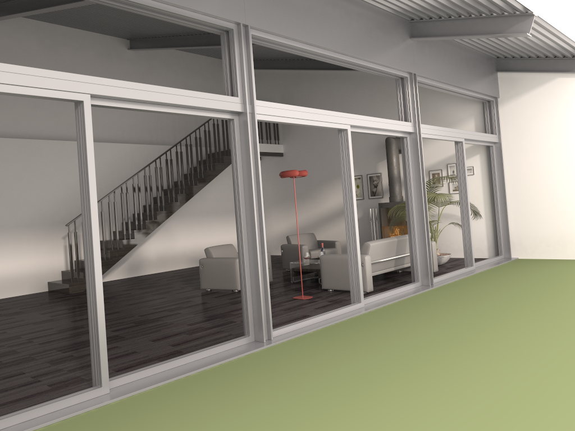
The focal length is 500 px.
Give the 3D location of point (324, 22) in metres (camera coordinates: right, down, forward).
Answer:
(0.43, -2.00, 5.71)

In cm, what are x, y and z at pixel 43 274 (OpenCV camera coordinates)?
(-479, 153, 976)

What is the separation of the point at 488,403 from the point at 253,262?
2410mm

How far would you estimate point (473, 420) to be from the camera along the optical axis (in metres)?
2.80

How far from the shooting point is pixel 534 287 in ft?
21.4

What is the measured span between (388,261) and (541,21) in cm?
383

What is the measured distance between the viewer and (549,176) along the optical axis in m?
8.95

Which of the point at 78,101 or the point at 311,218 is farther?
the point at 311,218

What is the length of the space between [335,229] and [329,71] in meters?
3.91

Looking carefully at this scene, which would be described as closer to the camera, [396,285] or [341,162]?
[341,162]

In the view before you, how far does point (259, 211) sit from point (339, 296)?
259 cm

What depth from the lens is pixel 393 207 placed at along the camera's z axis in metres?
9.52

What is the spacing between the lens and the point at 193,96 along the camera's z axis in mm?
4357

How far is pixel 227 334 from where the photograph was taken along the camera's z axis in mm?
5192

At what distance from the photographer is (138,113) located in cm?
1265

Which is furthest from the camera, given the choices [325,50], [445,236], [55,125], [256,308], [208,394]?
[55,125]

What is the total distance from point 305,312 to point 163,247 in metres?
6.57

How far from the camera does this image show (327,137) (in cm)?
1243

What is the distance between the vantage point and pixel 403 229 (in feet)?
35.0

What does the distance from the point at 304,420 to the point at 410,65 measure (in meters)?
5.46

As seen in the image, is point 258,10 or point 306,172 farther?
point 306,172

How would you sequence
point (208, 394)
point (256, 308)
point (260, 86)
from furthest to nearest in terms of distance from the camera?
1. point (260, 86)
2. point (256, 308)
3. point (208, 394)

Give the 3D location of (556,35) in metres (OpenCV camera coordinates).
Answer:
(3.82, -2.28, 7.06)
